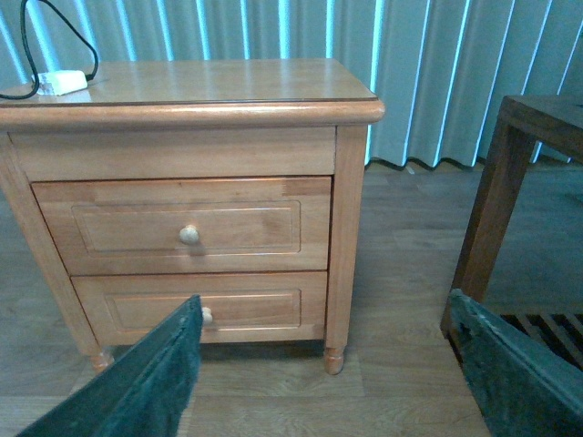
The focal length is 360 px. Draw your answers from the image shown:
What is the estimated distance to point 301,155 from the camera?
454mm

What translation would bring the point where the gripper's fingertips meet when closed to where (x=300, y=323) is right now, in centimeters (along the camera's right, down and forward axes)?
(0.6, 15.0, 51.7)

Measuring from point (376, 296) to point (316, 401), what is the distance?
299mm

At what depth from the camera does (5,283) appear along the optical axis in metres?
0.89

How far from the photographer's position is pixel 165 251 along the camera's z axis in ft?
1.72

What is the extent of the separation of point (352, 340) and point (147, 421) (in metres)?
0.71

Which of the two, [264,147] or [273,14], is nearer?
[264,147]

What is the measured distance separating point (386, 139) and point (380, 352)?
93.6 cm

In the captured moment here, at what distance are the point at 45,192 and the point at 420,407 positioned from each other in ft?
2.17

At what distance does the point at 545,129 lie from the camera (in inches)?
17.95

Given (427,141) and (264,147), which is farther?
(427,141)

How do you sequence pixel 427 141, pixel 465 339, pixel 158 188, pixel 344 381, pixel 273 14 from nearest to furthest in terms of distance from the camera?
1. pixel 465 339
2. pixel 158 188
3. pixel 344 381
4. pixel 273 14
5. pixel 427 141

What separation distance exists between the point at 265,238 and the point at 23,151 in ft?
1.05

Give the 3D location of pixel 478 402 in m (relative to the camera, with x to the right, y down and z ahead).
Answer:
(0.046, 0.044, 0.088)

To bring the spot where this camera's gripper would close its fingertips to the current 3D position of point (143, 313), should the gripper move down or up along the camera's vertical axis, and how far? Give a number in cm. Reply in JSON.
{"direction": "down", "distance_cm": 12.5}

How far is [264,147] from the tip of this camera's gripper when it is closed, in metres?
0.37

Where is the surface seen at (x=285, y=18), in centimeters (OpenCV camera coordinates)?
(-2.2, -68.3, 120.4)

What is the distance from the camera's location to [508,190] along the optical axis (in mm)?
576

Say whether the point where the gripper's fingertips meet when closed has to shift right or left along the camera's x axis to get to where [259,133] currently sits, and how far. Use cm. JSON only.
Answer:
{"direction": "left", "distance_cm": 4.7}

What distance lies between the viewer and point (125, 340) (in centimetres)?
61.6

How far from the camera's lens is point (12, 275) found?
91.5cm

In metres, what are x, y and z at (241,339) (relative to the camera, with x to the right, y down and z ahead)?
(-0.087, 0.203, 0.631)

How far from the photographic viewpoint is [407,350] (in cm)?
71.1

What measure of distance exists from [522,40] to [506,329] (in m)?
1.50

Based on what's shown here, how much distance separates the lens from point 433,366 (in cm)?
68.0

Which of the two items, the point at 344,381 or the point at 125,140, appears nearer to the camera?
the point at 125,140

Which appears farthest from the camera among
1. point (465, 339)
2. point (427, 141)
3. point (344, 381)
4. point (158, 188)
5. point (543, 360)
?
point (427, 141)
